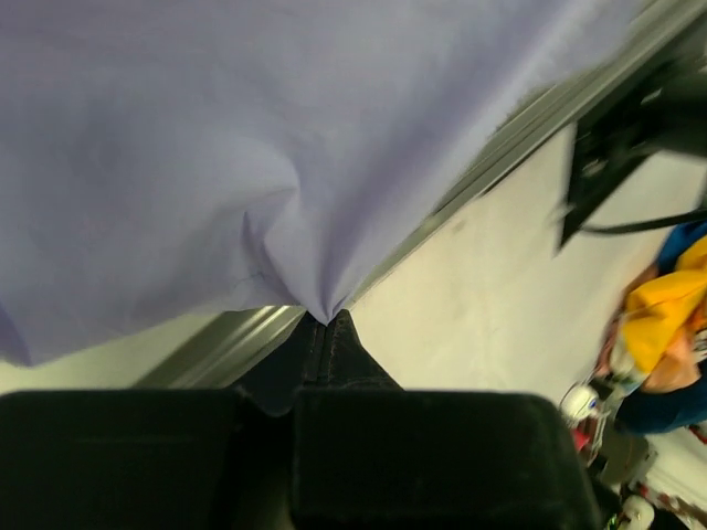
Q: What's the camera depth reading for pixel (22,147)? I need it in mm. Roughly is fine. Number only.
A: 108
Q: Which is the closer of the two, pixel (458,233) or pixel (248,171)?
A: pixel (248,171)
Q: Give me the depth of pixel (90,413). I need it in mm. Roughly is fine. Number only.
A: 33
